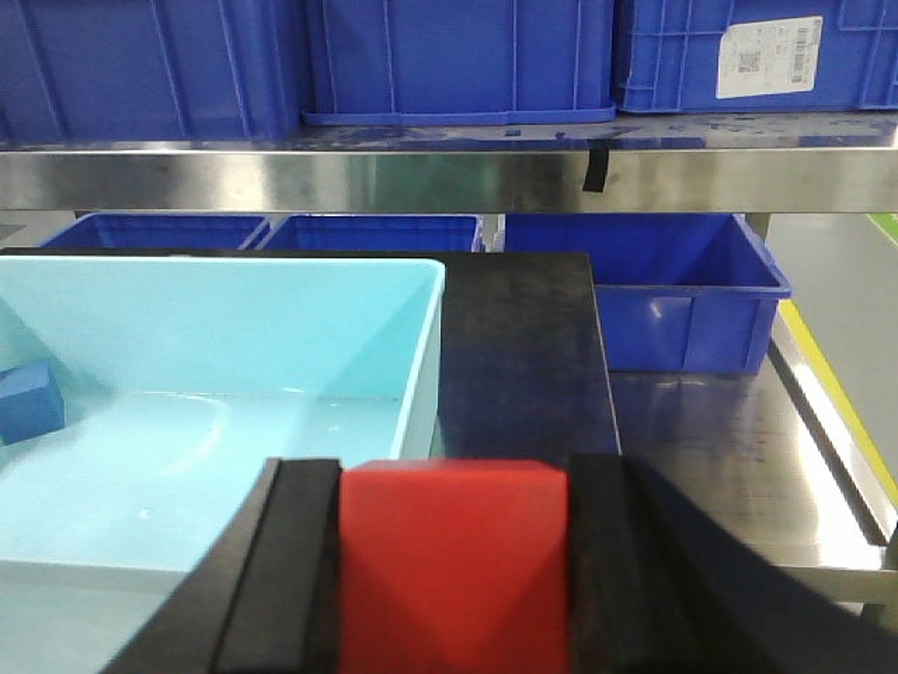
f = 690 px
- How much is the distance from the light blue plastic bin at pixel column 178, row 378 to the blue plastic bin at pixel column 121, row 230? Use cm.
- Just about 116.9 cm.
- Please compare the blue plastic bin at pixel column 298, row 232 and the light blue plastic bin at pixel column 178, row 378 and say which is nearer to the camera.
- The light blue plastic bin sits closer.
